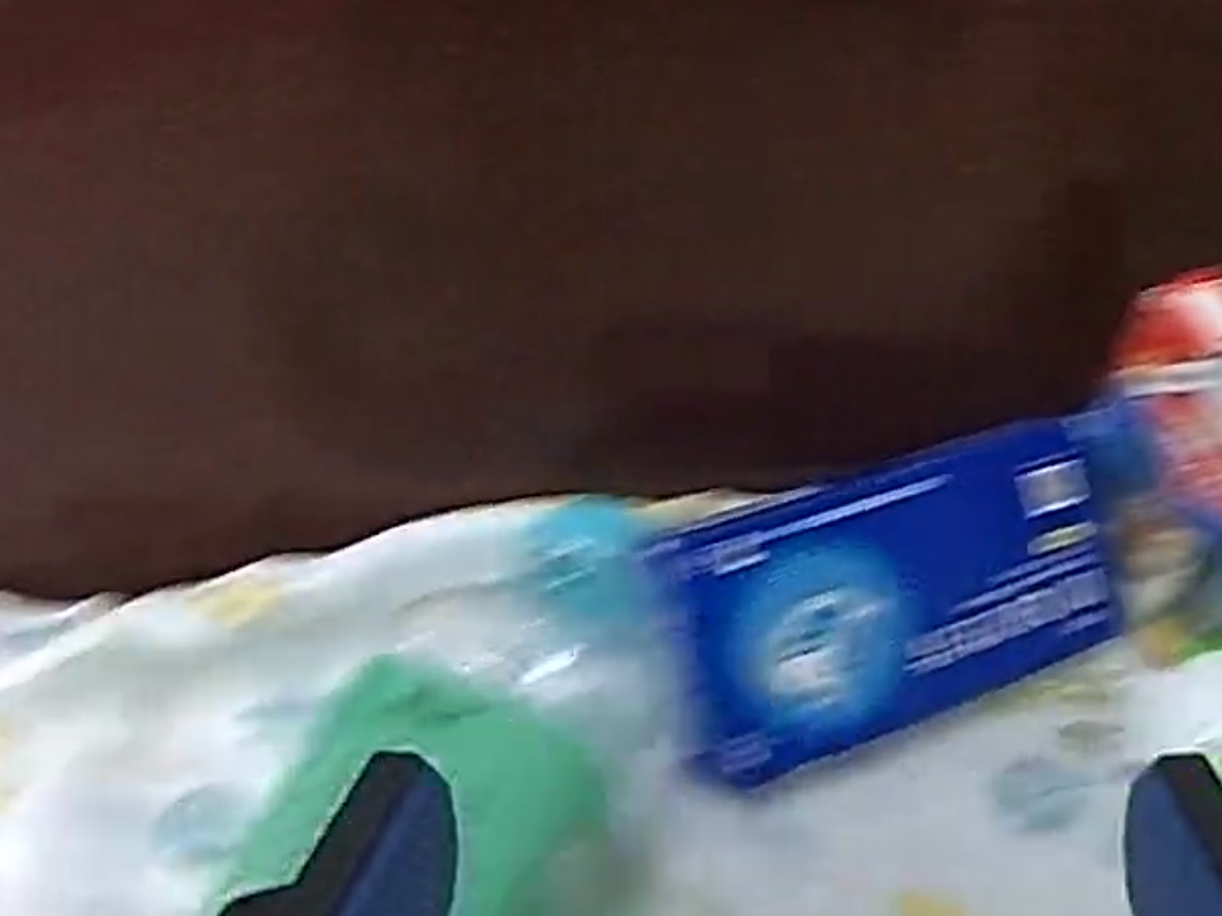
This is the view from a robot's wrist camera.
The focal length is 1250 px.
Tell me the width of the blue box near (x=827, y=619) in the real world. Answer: 5.3cm.
